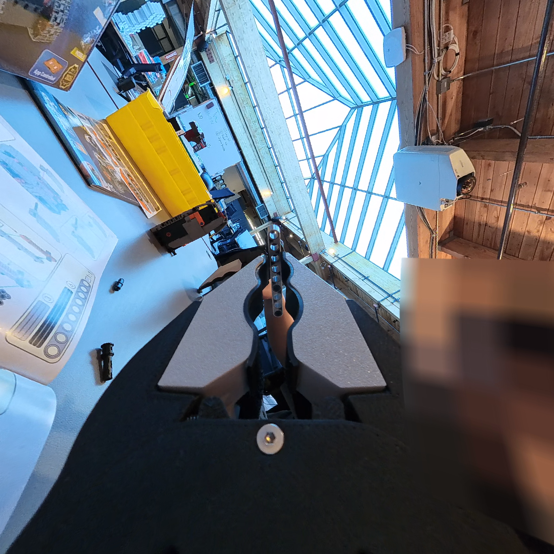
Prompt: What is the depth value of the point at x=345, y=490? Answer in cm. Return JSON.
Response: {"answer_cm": 4.3}

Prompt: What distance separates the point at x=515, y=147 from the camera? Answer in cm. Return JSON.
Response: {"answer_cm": 200.2}

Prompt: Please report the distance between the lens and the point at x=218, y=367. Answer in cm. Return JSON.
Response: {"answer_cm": 6.9}

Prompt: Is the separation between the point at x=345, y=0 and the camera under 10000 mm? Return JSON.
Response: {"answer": true}

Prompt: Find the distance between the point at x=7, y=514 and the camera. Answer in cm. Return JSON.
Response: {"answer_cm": 7.3}

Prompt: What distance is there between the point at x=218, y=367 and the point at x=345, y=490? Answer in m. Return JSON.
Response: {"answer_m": 0.042}

